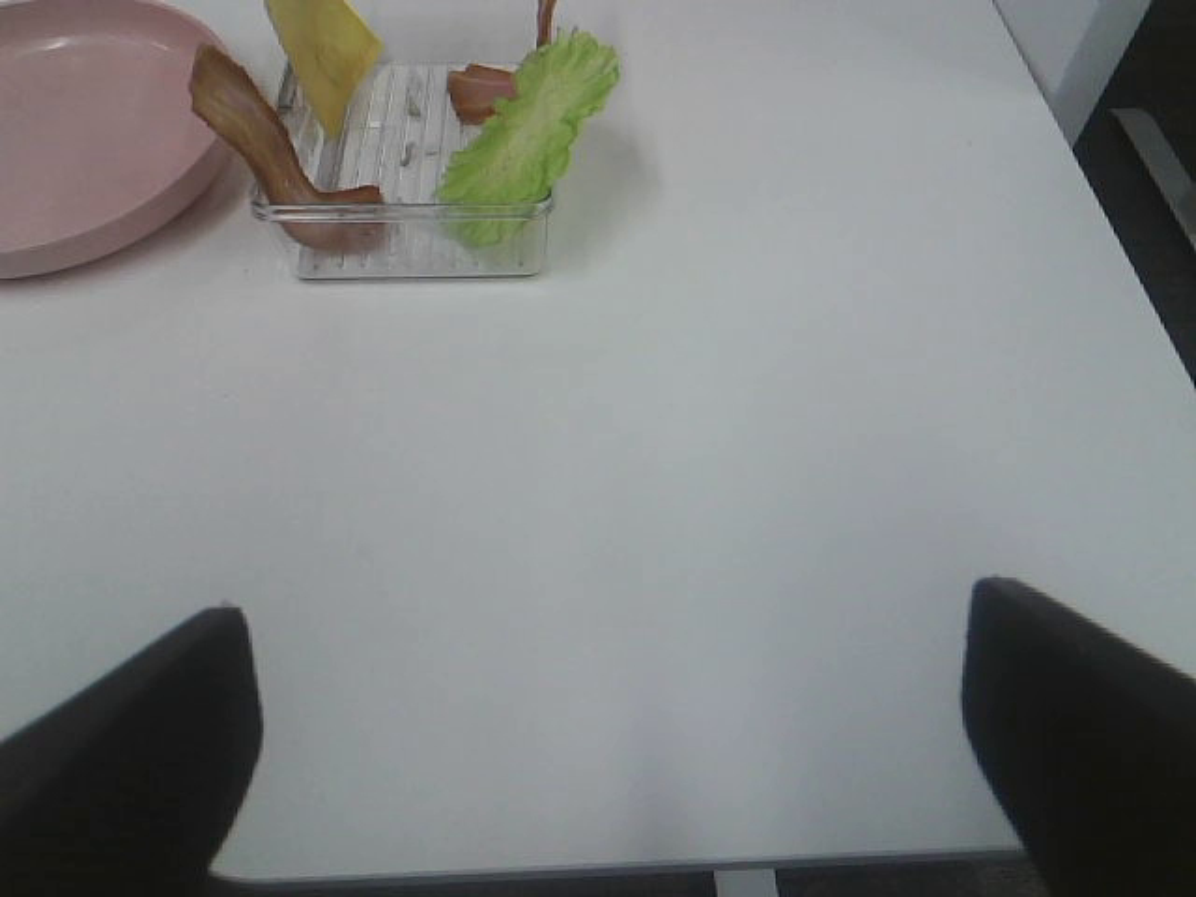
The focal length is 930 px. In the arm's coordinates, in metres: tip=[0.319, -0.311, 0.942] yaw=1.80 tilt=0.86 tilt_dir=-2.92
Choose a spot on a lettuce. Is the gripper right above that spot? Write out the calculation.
Lettuce: pixel (526, 131)
Where the gripper would land: (570, 822)
Offset right in the picture ≈ -0.025 m
Offset up in the picture ≈ 0.297 m
Picture right, in the arm's axes = (cos(yaw), sin(yaw)) = (cos(1.80), sin(1.80)) = (-0.227, 0.974)
Picture up, in the arm's axes = (-sin(yaw), cos(yaw)) = (-0.974, -0.227)
Move = offset right · picture right + offset up · picture up = -0.025 · (-0.227, 0.974) + 0.297 · (-0.974, -0.227) = (-0.284, -0.092) m
Target = tip + move = (0.319, -0.311) + (-0.284, -0.092) = (0.035, -0.403) m
Distance to move = √((-0.284)² + (-0.092)²) = 0.299 m
Lined up (within 0.02 m)? 0.299 ≥ 0.02, so no
